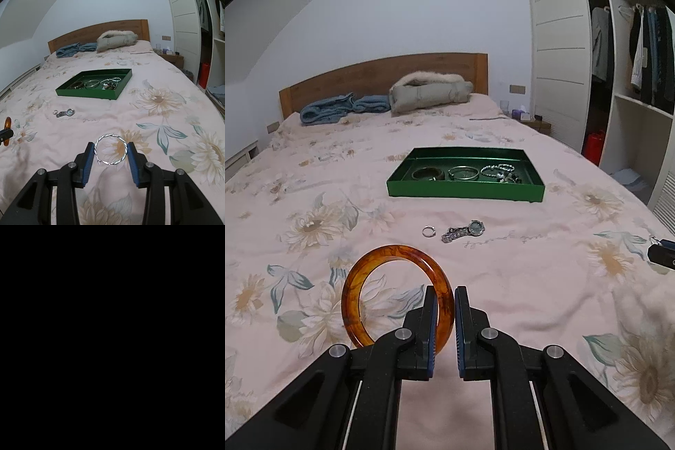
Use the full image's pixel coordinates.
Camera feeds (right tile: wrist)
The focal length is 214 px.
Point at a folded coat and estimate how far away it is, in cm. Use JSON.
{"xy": [431, 92], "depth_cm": 110.5}
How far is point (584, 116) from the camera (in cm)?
108.0
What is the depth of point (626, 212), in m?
0.33
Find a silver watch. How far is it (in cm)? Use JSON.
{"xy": [464, 231], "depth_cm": 31.3}
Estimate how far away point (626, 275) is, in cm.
22.3
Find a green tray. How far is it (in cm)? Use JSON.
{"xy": [465, 192], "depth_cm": 37.9}
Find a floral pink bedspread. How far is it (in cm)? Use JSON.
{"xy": [303, 225], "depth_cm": 34.1}
